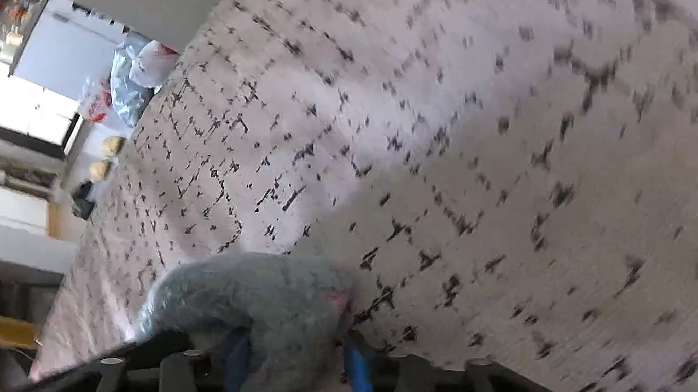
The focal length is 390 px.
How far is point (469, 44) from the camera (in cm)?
14.9
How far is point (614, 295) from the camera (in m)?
0.098
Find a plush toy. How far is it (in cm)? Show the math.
Location: (290, 301)
Edges: (203, 261), (317, 380)
Size in the image = √((317 - 203)² + (380 - 261)²) = 165 px
Actual size ≈ 6.7 cm
Distance = focal length × actual size / size in the image = 390 × 6.7 / 165 = 15.8 cm
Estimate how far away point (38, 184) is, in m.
2.622
